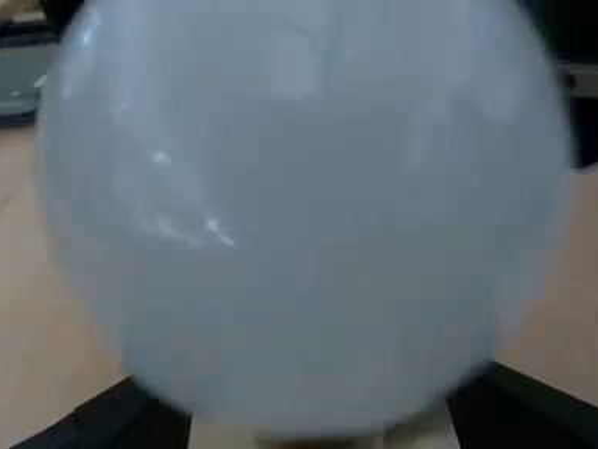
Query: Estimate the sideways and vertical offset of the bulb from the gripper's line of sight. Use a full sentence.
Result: To line the gripper up with the bulb, it should move 0.6 centimeters to the left and 5.0 centimeters up.
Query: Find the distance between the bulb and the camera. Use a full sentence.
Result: From the look of it, the bulb is 6.1 centimeters from the camera.
